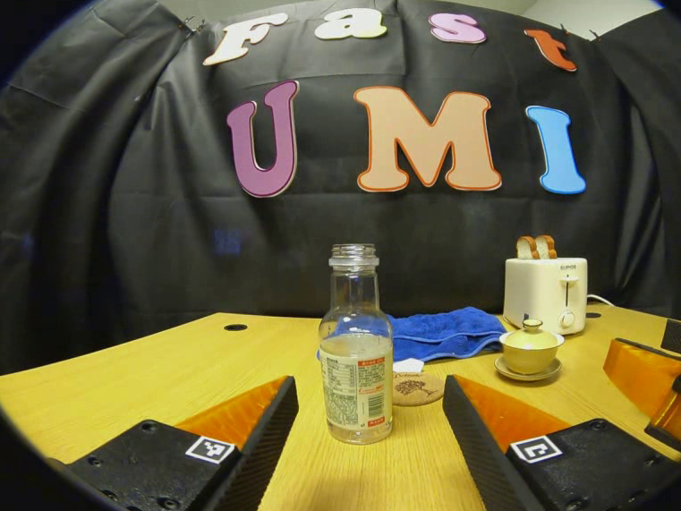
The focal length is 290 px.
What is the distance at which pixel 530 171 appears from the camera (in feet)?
1.851

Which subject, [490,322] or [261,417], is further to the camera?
[490,322]

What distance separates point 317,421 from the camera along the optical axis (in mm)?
242

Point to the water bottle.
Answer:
(355,350)

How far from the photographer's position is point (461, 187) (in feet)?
2.015

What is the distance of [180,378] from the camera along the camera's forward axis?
1.069 ft

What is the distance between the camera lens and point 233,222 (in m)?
0.721

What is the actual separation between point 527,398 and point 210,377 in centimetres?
40.6

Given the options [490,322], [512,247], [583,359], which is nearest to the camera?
[583,359]

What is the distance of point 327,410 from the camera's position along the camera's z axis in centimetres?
21.2

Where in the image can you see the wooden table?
(139, 377)

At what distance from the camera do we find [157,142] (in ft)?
2.436

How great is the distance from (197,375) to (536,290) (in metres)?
0.559

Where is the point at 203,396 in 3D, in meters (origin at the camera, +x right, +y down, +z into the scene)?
(-0.174, 0.195, 0.283)

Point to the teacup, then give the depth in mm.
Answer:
[531, 352], 257 mm

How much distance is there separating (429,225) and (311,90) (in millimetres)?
527

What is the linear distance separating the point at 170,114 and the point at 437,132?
0.867 meters

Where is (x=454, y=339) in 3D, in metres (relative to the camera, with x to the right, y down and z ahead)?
(0.172, 0.148, 0.396)

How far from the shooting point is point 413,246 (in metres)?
0.647

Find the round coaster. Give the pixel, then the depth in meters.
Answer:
[416, 389], 0.294 meters

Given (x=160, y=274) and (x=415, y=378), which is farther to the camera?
(x=160, y=274)
